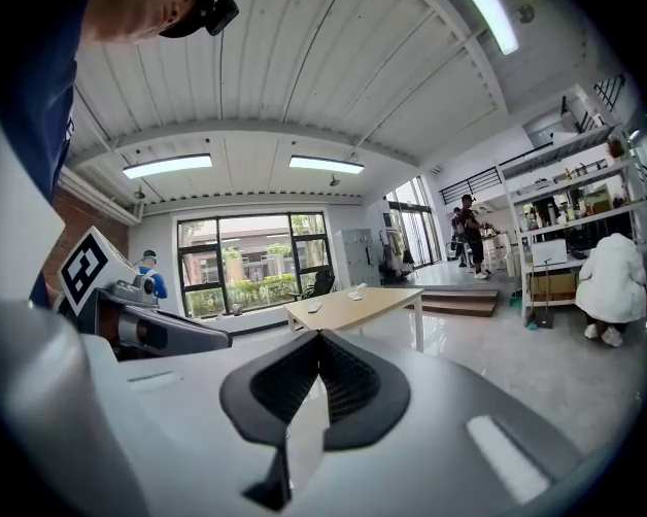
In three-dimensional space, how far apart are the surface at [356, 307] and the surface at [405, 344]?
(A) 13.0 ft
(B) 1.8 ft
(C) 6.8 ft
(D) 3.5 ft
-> D
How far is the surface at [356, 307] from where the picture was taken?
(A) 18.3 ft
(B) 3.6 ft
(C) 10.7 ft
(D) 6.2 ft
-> B
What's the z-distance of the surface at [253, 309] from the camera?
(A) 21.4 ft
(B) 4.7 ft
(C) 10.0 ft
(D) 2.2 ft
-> C
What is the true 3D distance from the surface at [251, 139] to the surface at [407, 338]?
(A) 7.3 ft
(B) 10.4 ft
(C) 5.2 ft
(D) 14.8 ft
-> B
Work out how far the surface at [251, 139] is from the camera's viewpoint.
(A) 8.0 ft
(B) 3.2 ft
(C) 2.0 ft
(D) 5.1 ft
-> D
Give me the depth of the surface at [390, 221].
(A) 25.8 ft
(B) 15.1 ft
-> B
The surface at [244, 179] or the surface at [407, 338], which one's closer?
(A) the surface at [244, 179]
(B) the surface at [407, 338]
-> B
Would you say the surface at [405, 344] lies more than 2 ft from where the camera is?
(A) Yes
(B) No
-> A
